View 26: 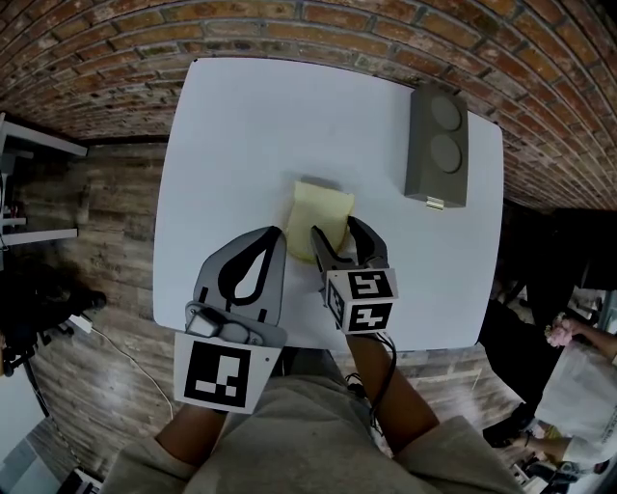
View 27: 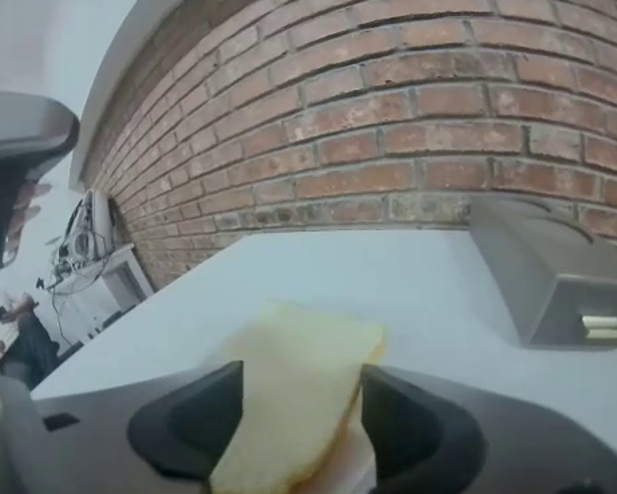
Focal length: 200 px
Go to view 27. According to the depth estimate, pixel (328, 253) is 327 mm from the camera.
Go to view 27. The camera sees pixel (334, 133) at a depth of 339 mm.
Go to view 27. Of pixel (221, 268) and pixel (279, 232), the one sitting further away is pixel (279, 232).
